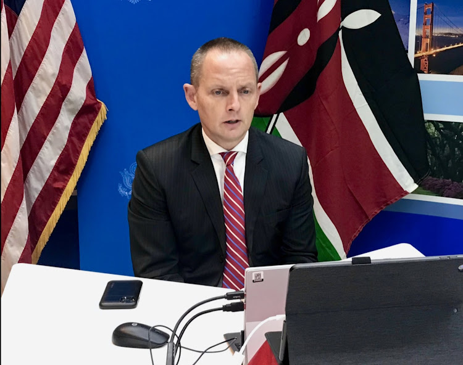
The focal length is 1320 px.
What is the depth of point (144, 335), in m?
2.48
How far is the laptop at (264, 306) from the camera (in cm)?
239.6
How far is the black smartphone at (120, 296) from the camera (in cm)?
264.4
